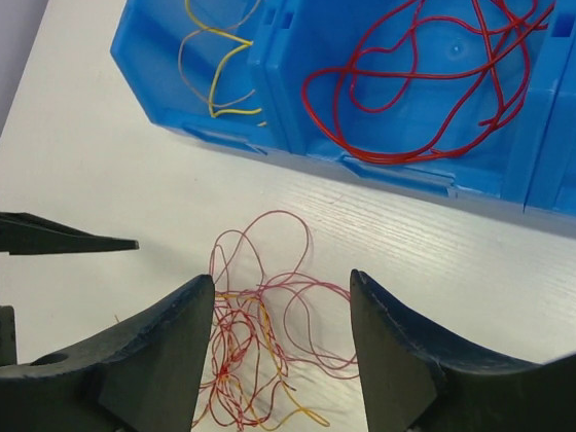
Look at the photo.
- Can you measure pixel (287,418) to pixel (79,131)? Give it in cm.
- 42.1 cm.
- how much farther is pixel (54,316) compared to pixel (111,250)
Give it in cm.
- 22.9 cm.
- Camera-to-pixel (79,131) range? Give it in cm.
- 51.3 cm.
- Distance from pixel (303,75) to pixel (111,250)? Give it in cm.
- 16.2 cm.
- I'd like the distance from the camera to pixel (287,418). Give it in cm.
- 31.5 cm.
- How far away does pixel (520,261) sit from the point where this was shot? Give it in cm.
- 25.7 cm.
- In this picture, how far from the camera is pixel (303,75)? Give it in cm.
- 26.1 cm.
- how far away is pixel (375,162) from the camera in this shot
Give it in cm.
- 25.5 cm.
